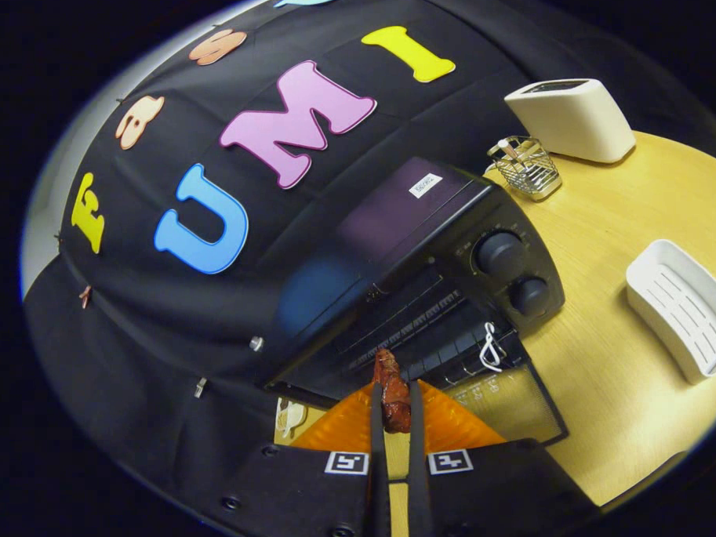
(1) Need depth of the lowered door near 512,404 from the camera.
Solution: It's roughly 19.1 cm from the lens.
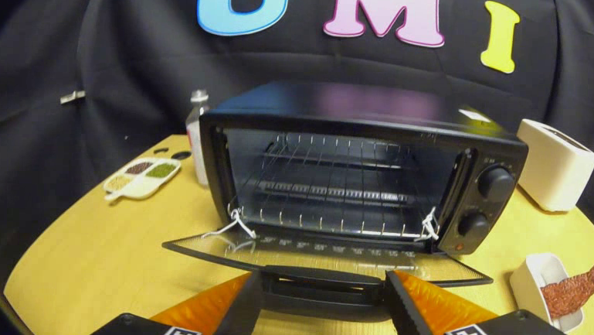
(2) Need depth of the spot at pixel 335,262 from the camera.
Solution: It's roughly 28.2 cm from the lens.
